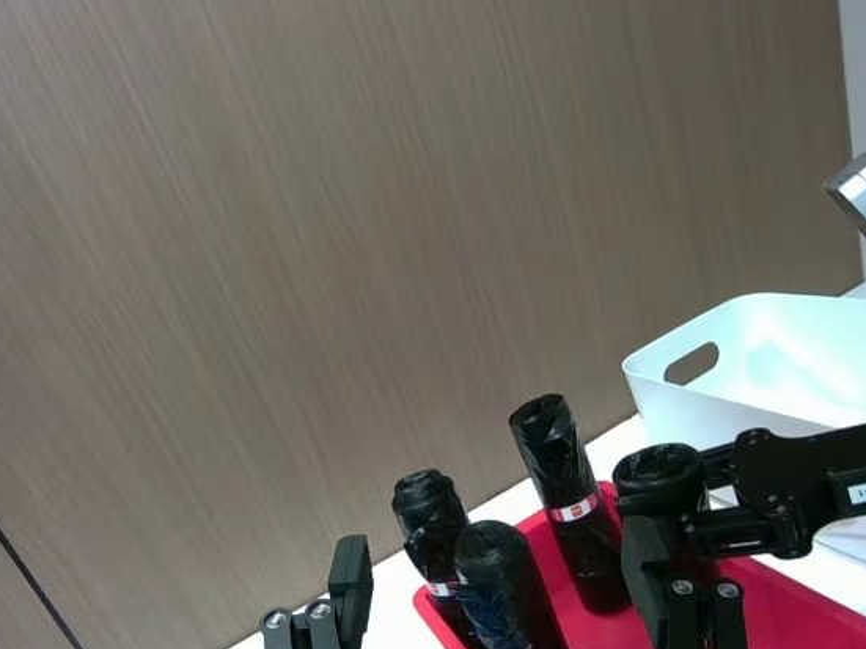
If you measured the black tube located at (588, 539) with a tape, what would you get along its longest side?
0.162 metres
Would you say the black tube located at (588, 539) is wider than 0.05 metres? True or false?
False
